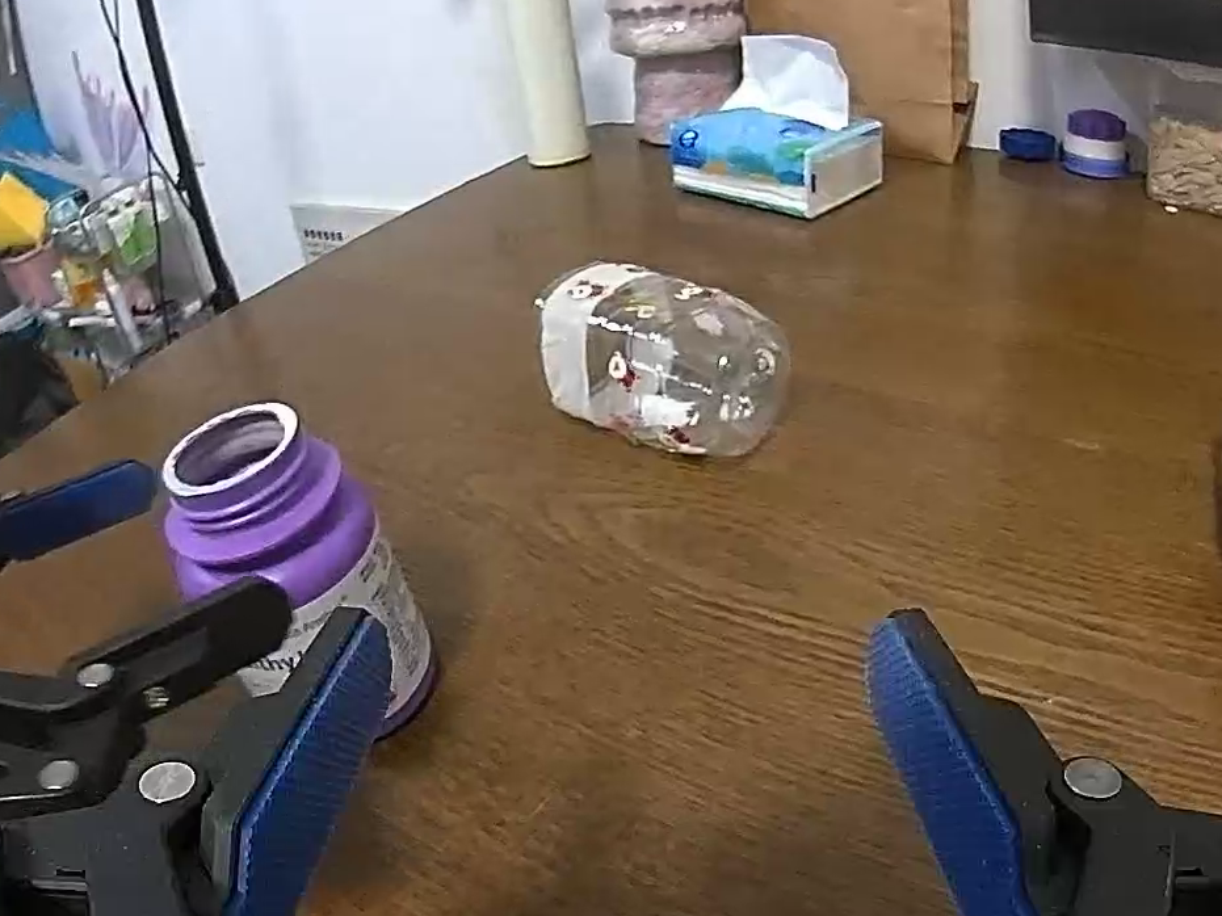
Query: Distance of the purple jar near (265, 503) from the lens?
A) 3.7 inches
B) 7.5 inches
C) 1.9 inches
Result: B)
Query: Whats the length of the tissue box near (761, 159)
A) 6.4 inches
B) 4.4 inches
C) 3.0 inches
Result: A)
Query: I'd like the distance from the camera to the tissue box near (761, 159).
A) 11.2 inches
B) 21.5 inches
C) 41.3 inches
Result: B)
